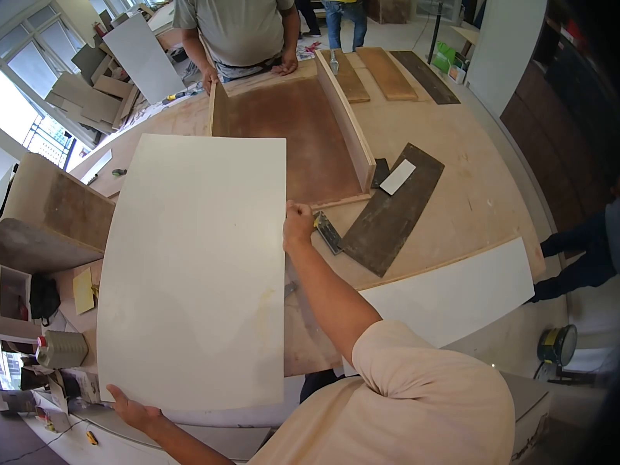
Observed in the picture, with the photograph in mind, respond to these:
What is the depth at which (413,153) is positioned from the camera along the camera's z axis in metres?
0.713

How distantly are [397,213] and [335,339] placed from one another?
0.415 meters

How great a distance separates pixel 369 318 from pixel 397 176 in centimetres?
47.0

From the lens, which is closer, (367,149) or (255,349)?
(255,349)

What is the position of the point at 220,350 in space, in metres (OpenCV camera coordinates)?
(-0.169, 0.231, 0.401)

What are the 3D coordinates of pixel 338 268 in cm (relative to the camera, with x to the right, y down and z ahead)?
(7.5, 9.3, 61.8)

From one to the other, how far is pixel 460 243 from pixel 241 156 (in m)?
0.667

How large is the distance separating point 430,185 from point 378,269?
32.3 centimetres

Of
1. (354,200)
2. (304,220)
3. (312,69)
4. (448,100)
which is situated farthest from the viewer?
(312,69)

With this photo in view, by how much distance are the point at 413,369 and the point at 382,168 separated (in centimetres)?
60.6

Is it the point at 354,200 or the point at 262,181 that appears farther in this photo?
the point at 354,200

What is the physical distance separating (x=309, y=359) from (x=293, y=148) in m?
0.632

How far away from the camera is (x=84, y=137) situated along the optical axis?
194.1 centimetres

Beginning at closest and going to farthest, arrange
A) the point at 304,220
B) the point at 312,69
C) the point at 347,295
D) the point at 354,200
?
the point at 347,295 < the point at 304,220 < the point at 354,200 < the point at 312,69

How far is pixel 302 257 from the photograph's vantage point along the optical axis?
0.466 meters

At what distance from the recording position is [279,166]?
1.859ft

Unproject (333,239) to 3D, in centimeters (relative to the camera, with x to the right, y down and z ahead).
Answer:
(6.3, 1.9, 64.0)

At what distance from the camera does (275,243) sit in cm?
52.2

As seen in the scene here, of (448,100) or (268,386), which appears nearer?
(268,386)

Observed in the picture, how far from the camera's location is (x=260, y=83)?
0.897 metres

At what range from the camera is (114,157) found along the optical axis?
0.881m

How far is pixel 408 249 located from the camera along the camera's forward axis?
0.625m

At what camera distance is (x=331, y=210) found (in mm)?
664
